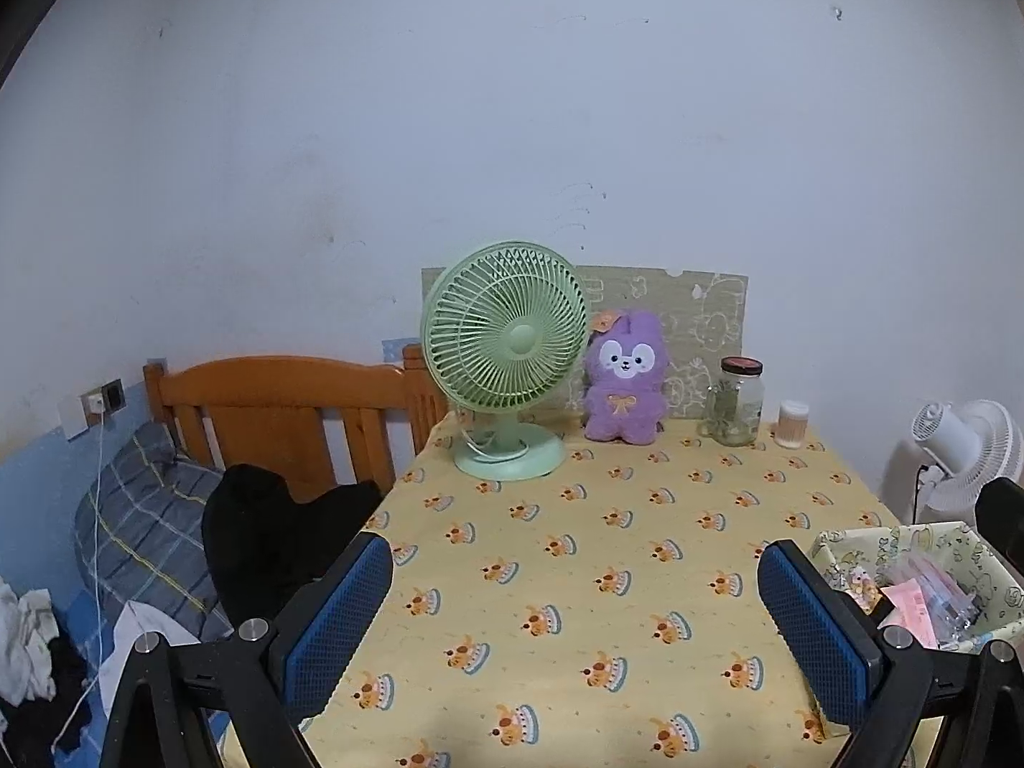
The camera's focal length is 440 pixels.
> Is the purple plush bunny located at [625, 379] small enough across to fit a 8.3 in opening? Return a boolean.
True
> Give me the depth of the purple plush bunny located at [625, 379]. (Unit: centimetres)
About 70 cm
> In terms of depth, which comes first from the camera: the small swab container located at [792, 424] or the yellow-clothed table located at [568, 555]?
The yellow-clothed table
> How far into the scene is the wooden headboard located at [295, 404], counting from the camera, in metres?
About 0.82 m
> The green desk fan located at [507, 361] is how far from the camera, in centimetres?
About 51 cm
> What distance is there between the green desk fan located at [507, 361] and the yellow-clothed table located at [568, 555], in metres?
About 0.23 m
